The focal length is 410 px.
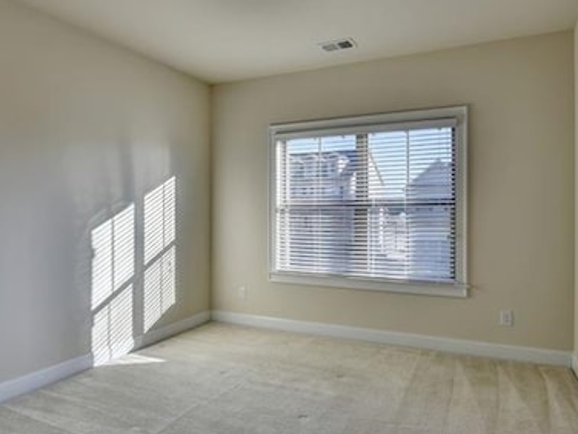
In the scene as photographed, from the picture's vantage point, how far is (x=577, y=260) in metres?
2.86

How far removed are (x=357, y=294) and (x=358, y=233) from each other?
0.58m

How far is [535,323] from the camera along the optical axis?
10.2 ft

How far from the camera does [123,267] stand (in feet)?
12.1

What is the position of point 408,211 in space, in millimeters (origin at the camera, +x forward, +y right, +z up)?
(3617, 1095, 51)

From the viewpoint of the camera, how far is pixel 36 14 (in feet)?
9.92

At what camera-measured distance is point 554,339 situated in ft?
10.0

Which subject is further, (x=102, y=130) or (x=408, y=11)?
(x=102, y=130)

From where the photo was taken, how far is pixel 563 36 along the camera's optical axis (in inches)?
116

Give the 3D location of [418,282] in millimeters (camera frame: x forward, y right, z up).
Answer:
(3559, 1171, -578)

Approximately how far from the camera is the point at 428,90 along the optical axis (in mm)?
3502

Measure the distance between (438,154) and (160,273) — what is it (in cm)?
281

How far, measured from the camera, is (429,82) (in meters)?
3.49

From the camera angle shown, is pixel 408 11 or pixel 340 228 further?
pixel 340 228

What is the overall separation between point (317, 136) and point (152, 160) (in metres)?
1.57

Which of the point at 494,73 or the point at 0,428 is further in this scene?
the point at 494,73

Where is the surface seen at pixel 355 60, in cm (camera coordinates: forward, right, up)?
(378, 65, 148)

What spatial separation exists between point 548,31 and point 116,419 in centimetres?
406

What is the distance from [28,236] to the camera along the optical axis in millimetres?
3021

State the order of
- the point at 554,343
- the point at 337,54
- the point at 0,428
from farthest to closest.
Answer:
the point at 337,54
the point at 554,343
the point at 0,428

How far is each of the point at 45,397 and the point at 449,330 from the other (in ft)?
9.96

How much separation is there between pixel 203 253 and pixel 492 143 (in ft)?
10.2

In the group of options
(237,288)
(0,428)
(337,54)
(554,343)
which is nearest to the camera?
(0,428)
